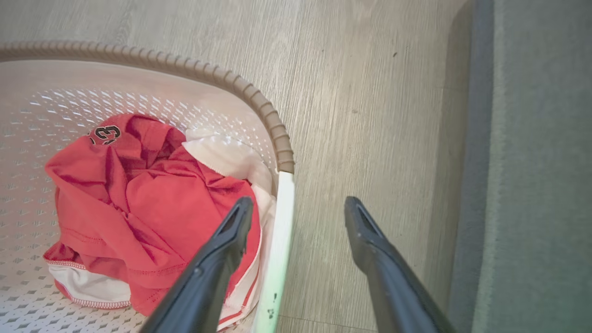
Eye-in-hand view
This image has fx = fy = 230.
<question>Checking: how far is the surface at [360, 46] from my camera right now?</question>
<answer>The surface at [360, 46] sits about 34.0 cm away.</answer>
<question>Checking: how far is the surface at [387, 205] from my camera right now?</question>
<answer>The surface at [387, 205] sits about 28.7 cm away.</answer>
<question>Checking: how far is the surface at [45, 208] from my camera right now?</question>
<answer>The surface at [45, 208] sits about 24.0 cm away.</answer>
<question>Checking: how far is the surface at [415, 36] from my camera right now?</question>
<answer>The surface at [415, 36] sits about 33.8 cm away.</answer>
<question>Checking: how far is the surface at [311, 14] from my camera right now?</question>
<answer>The surface at [311, 14] sits about 35.7 cm away.</answer>
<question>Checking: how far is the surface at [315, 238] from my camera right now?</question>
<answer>The surface at [315, 238] sits about 28.6 cm away.</answer>
